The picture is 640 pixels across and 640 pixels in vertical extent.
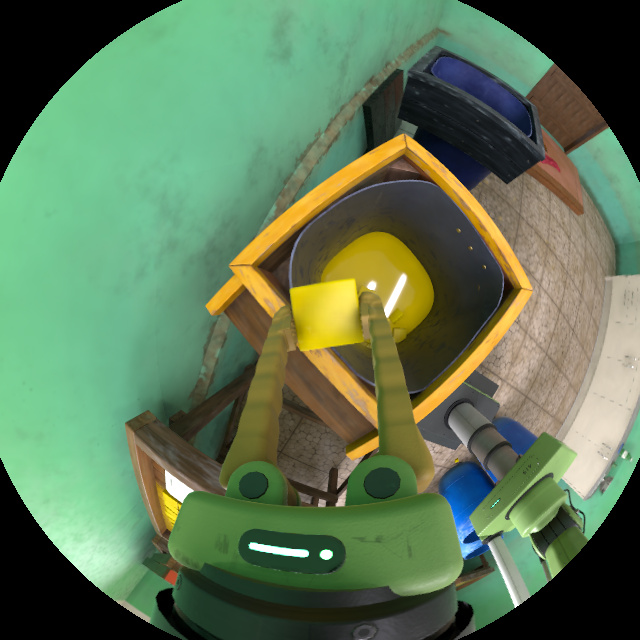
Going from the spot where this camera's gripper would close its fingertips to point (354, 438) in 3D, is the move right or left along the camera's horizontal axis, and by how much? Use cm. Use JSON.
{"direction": "right", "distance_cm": 6.9}

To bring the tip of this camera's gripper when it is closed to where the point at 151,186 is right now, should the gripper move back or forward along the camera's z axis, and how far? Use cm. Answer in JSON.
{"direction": "forward", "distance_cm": 2.2}

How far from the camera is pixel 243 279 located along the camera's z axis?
1.179ft

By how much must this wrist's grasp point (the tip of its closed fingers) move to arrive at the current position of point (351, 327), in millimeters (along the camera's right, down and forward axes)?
(17, 11, -17)

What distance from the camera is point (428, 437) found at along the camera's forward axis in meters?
0.995

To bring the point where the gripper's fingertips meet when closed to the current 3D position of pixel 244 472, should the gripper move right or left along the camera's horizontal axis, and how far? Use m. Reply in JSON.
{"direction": "left", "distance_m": 0.029}

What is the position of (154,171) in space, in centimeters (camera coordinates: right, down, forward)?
(-24.2, -21.8, 18.3)

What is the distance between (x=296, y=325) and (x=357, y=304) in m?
0.049

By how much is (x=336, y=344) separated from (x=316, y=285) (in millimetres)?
47

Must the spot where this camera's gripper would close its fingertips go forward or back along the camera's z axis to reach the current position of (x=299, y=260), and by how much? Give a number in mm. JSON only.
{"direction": "forward", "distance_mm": 242}

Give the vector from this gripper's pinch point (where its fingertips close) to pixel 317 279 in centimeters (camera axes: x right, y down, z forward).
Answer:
(-1.4, -11.4, 43.6)

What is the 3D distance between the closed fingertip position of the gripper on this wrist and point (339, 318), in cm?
1.9

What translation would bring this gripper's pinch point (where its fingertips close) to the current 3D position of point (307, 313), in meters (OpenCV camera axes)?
(-0.016, 0.001, -0.017)

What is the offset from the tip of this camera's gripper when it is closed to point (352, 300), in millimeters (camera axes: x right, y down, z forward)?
(18, -9, -18)

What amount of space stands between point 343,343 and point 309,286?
0.050 m

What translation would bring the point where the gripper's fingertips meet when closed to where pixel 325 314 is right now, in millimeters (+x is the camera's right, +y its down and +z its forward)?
(-2, 1, -17)

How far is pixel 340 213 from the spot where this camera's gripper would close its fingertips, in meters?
0.325

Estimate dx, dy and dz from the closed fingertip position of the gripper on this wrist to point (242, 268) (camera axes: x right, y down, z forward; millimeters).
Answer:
(-148, -89, 185)

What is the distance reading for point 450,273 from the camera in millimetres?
509

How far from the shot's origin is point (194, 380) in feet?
2.057
